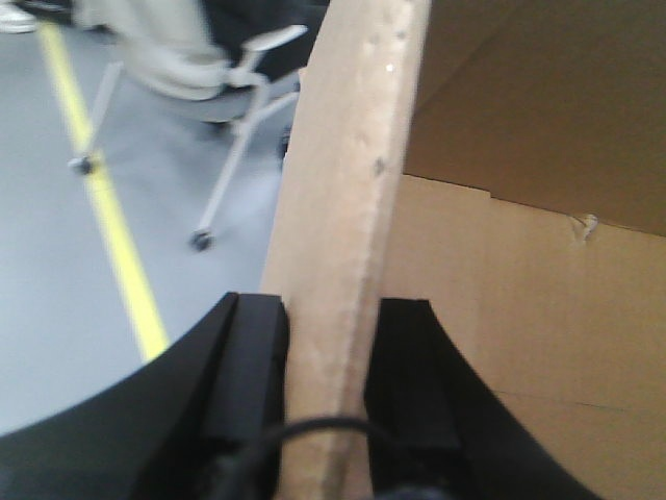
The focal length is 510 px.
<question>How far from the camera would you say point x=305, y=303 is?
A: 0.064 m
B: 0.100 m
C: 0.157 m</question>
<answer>B: 0.100 m</answer>
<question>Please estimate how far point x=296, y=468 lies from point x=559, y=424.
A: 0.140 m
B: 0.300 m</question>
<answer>B: 0.300 m</answer>
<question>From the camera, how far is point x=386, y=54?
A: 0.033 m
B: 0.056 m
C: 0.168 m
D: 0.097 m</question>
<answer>D: 0.097 m</answer>
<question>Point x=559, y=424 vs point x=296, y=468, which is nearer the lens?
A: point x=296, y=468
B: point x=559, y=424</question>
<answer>A: point x=296, y=468</answer>
